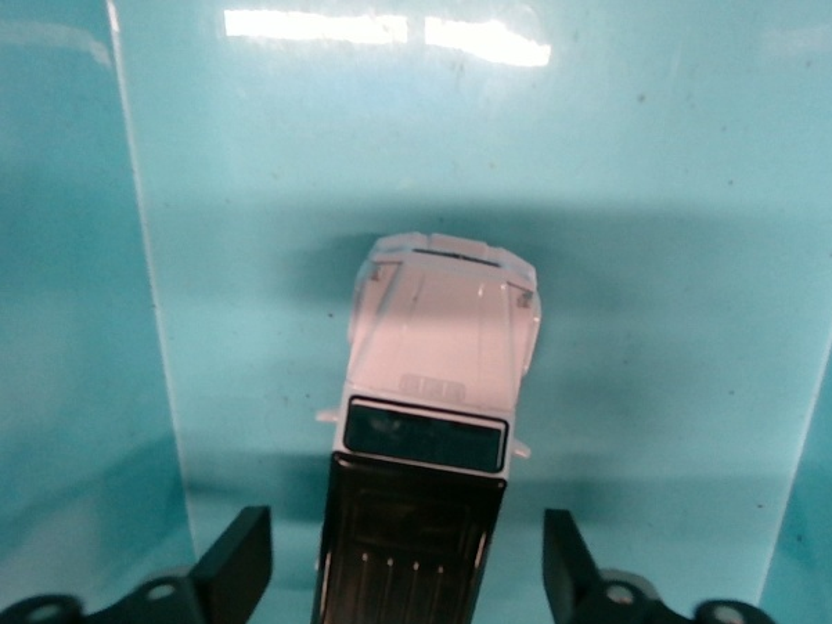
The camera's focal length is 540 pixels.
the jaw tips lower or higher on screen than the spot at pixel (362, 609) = higher
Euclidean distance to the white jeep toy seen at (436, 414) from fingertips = 5.4 cm
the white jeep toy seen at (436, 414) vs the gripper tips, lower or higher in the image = higher
